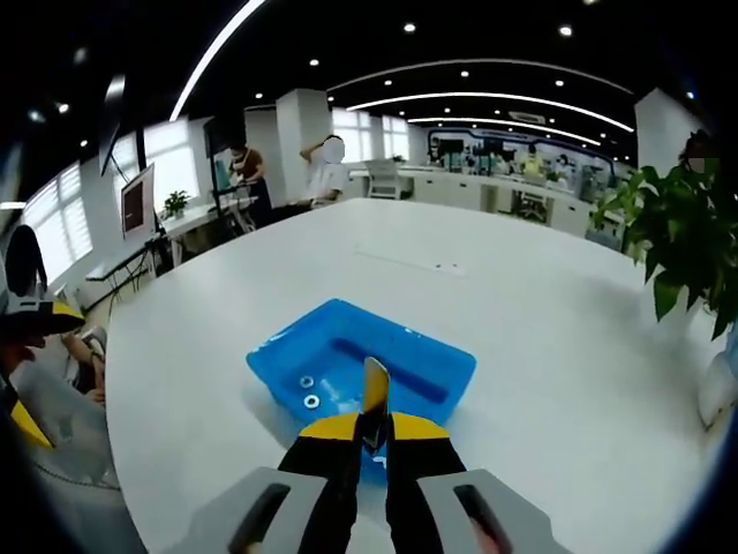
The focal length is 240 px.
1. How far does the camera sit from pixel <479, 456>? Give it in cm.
15.3
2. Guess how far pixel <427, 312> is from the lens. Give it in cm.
32.8
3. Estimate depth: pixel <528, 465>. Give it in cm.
13.3
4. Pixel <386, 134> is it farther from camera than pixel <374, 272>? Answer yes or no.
Yes.
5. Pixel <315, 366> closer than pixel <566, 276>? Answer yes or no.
Yes.
